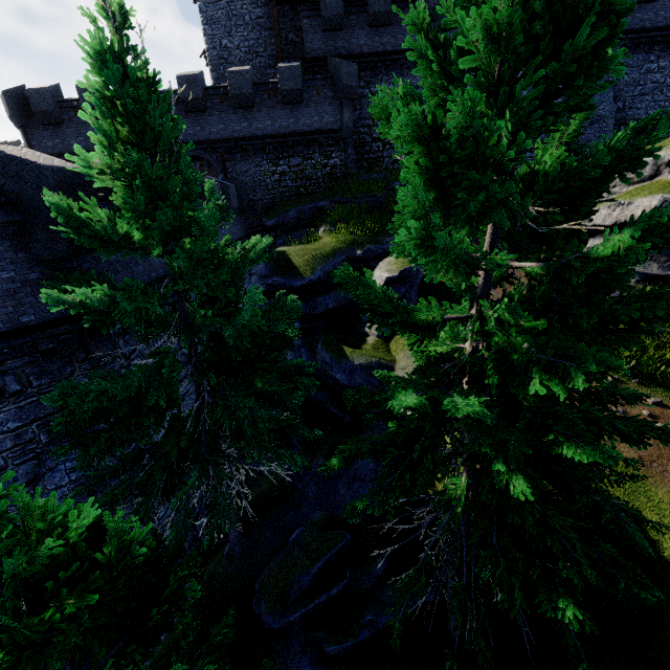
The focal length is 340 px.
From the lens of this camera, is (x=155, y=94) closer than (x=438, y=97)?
No

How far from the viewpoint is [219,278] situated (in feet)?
21.1

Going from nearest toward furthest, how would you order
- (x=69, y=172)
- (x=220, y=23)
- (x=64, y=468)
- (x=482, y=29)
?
(x=482, y=29)
(x=69, y=172)
(x=64, y=468)
(x=220, y=23)

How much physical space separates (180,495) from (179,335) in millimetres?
8048

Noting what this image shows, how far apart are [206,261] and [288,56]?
2575 cm

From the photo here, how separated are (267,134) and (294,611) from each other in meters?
23.8

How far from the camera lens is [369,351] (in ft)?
42.9

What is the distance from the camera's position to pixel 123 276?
945 centimetres

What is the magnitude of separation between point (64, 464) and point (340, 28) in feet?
89.4

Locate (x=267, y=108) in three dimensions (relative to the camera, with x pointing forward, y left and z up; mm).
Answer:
(20875, 4208, 14123)

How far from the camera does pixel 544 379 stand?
10.8 ft

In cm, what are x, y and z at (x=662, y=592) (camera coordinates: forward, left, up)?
(601, -587, -461)

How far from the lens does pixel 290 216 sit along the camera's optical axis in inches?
814

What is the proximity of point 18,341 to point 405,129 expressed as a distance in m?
9.00

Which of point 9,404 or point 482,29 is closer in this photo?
point 482,29

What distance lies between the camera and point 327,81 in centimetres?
2038

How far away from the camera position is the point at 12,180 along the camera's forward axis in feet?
21.6

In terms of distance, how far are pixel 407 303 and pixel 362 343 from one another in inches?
93.9

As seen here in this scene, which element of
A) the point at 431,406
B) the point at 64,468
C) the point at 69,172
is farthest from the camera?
the point at 64,468

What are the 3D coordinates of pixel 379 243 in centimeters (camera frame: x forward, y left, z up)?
(1669, -222, 456)

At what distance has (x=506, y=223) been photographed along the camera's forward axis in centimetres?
356

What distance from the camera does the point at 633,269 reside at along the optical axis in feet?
14.6

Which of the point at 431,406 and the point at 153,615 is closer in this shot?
the point at 431,406
